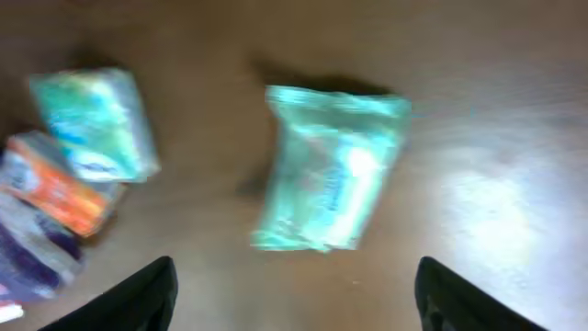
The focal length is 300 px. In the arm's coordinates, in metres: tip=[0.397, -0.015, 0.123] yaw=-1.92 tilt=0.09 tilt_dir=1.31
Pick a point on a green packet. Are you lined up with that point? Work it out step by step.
Green packet: pixel (344, 129)
Going straight down, the gripper lands at: (307, 152)
Error right in the picture ≈ 0.022 m
Error up in the picture ≈ 0.016 m
Picture right, in the arm's axes = (cos(yaw), sin(yaw)) = (cos(-1.92), sin(-1.92)) = (-0.342, -0.940)
Picture up, in the arm's axes = (-sin(yaw), cos(yaw)) = (0.940, -0.342)
Move = error right · picture right + error up · picture up = 0.022 · (-0.342, -0.940) + 0.016 · (0.940, -0.342) = (0.008, -0.026) m
Goal = tip + move = (0.397, -0.015) + (0.008, -0.026) = (0.405, -0.041) m
Distance to move = √(0.008² + (-0.026)²) = 0.027 m
Lined up (within 0.02 m)? 0.027 ≥ 0.02, so no
